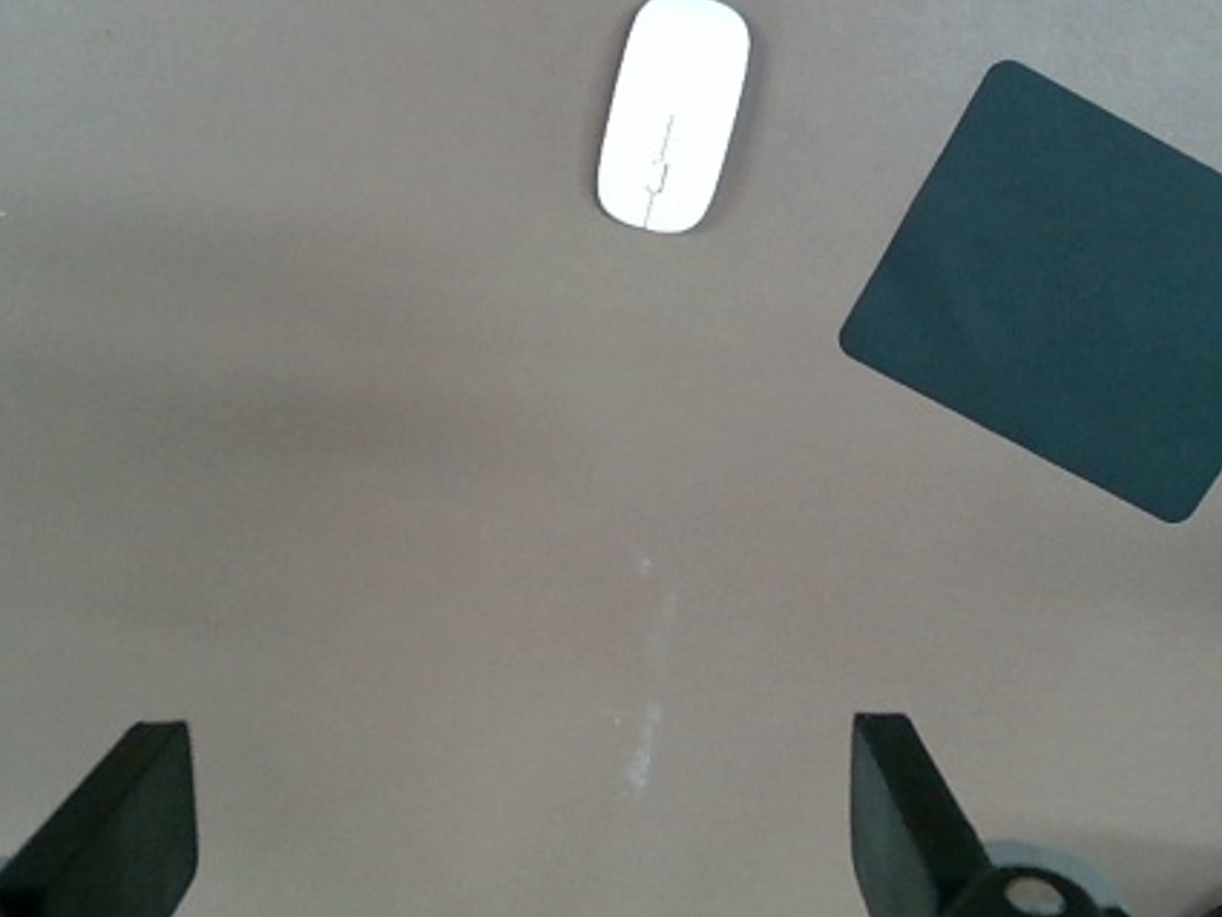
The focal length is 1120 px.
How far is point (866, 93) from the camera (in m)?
0.537
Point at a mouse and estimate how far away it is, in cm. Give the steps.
Pixel: (677, 102)
Endpoints: (614, 98), (732, 127)
Apparent span = sqrt((732 - 614)^2 + (127 - 98)^2) = 122 px
True span ≈ 5.7 cm
Depth = focal length * true span / apparent span = 1120 * 5.7 / 122 = 52.3 cm
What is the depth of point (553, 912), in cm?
63.1
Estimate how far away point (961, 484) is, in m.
0.570
